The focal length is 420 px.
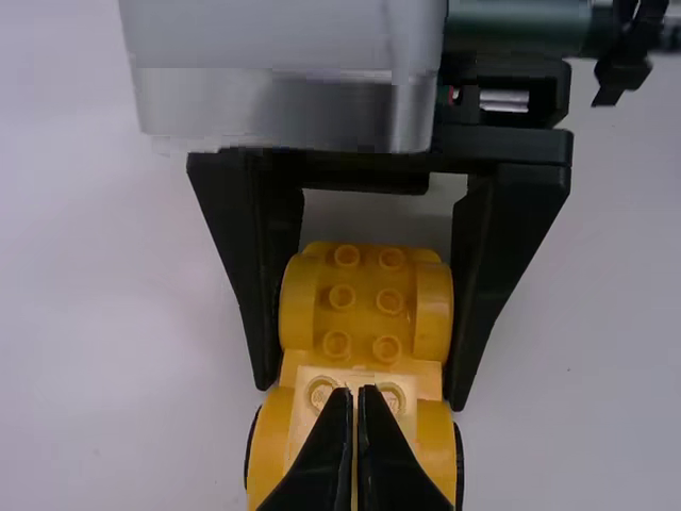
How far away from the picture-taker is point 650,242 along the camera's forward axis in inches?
6.88

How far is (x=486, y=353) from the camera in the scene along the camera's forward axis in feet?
0.504

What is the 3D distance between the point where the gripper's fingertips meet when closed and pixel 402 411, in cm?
2.6

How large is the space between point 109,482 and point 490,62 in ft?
0.568

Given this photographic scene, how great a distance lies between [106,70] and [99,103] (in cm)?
3.0

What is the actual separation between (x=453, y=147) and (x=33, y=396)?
0.170 m

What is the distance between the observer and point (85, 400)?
15.0 centimetres

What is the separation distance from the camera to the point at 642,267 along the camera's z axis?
0.169 m

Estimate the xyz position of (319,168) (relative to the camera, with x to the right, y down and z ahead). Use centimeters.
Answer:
(-1.1, -3.4, 15.6)

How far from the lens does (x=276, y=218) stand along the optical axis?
0.130 m

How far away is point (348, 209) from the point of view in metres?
0.189

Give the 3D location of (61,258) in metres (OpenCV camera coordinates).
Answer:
(-0.127, -0.001, 0.182)

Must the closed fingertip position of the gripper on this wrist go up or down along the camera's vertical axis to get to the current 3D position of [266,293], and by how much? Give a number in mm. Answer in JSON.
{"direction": "up", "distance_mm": 24}

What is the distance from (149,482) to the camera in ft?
0.448

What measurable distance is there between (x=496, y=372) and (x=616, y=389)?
42 mm

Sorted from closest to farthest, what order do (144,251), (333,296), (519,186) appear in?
(519,186)
(333,296)
(144,251)

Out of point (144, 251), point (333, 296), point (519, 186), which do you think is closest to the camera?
point (519, 186)

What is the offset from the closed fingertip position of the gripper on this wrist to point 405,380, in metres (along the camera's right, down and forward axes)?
(0.016, 0.001, 0.028)

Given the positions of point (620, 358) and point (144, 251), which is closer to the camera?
point (620, 358)

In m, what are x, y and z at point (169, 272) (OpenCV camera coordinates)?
(-0.077, 0.005, 0.176)

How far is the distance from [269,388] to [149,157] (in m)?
0.137

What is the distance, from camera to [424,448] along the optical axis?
11.0cm

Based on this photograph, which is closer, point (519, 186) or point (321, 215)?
point (519, 186)

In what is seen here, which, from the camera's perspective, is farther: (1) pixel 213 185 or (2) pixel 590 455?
(2) pixel 590 455

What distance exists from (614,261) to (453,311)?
0.088m

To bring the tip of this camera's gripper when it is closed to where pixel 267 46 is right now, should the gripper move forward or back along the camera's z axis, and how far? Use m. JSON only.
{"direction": "back", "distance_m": 0.042}

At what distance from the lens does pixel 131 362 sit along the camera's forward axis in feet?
0.515
